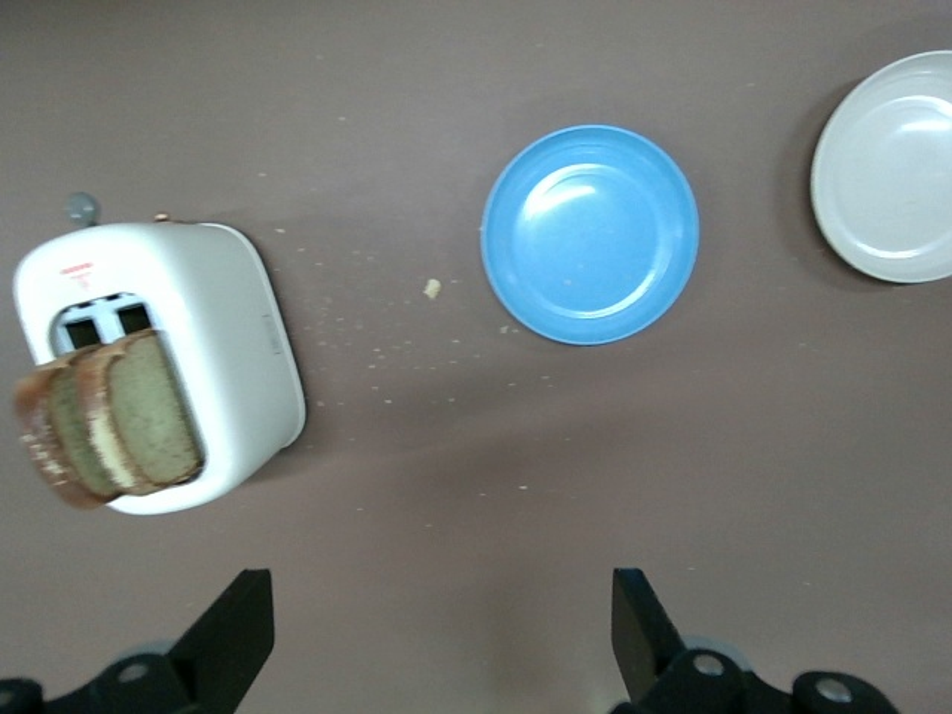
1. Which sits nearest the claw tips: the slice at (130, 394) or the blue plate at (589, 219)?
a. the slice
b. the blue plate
a.
